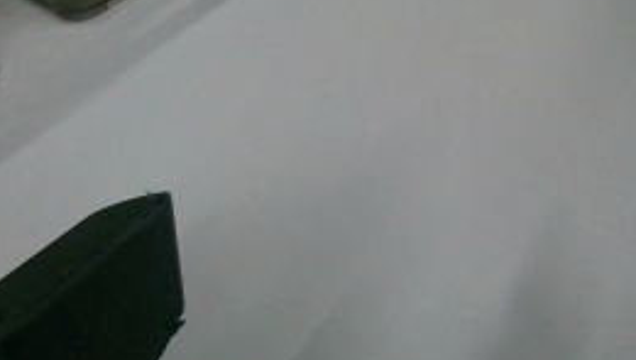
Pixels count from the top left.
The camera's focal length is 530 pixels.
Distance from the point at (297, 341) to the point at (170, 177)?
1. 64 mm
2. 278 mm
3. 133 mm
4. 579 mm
1

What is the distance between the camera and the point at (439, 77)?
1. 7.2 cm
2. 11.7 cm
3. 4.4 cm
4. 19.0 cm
4

